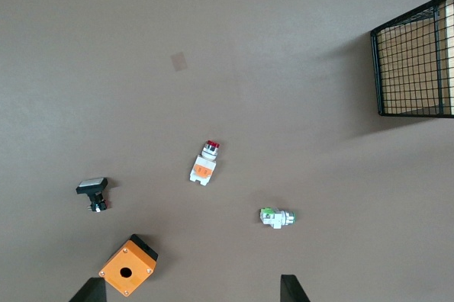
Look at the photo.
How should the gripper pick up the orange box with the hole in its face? Close the jaws on two opposite sides of its casing and lift it straight up.
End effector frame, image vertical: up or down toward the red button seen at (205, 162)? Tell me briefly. I'd say up.
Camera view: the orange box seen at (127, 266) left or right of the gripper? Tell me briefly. Left!
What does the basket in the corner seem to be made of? Black wire mesh, probably metal
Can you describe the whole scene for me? Several small parts are spread out on a plain grey surface, including a white piece with a red end, another white piece with a touch of green, and a dark part with a lighter top. An orange and black box sits near the bottom left, close to one of the dark gripper fingers. Part of a black basket shows in the top right corner.
